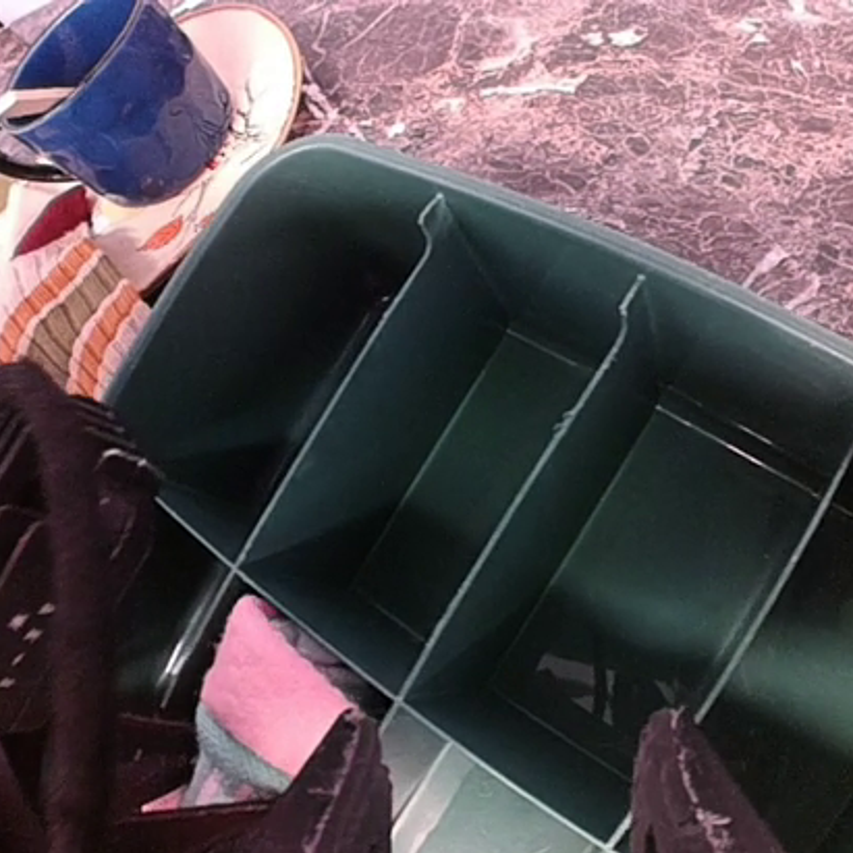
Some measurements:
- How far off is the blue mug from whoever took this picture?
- 10.0 in.
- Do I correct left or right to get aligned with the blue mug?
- Left.
